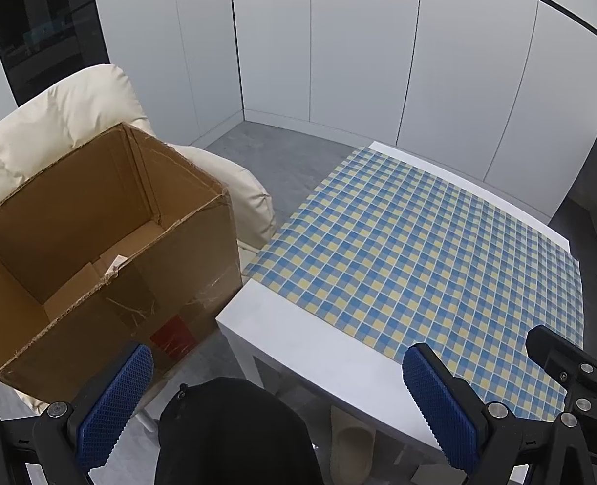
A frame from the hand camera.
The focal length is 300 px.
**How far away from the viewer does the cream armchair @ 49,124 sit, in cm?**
around 43.1 centimeters

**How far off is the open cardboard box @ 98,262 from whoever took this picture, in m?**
around 0.460 meters

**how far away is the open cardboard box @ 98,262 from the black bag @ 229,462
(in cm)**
around 44.4 centimeters

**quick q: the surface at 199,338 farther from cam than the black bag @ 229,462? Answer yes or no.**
yes

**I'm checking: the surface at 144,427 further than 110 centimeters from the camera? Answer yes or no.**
no

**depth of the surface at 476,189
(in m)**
around 0.575 meters

